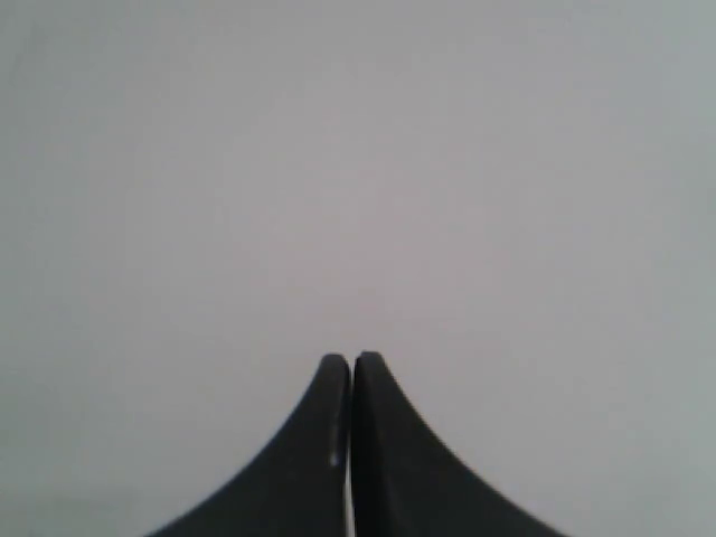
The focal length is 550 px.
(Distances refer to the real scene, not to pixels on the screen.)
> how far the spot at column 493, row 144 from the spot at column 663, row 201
Roughly 0.127 m in a straight line.
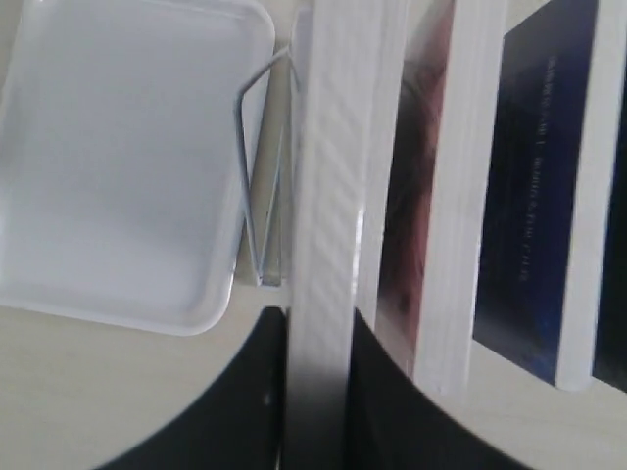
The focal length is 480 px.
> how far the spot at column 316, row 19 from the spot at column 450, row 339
Roughly 0.114 m in a straight line.
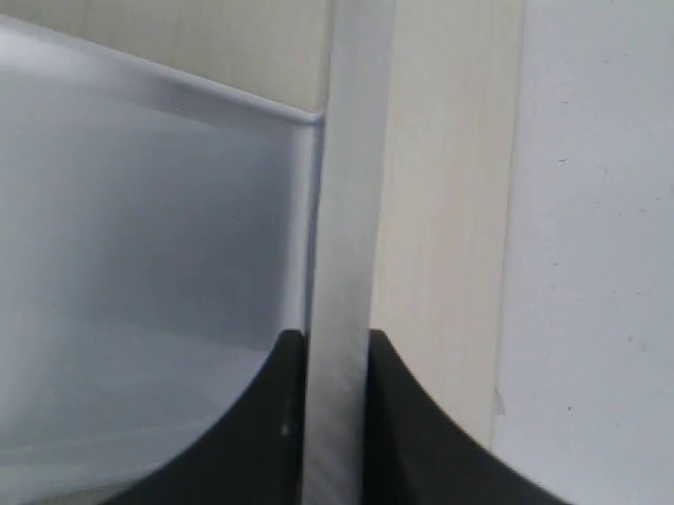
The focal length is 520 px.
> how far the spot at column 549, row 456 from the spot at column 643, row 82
Roughly 0.317 m in a straight line.
